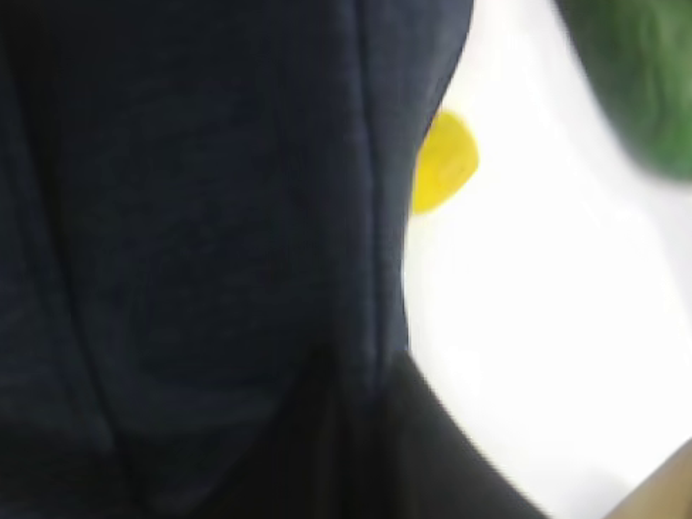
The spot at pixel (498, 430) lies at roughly 40.3 centimeters from the camera.
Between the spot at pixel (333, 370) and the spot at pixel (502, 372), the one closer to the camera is the spot at pixel (333, 370).
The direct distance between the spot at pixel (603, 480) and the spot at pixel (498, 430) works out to 9.6 centimeters.
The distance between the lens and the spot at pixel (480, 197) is 39.3 centimeters.
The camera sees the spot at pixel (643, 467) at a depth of 46.8 centimeters.
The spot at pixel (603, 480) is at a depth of 44.9 centimeters.
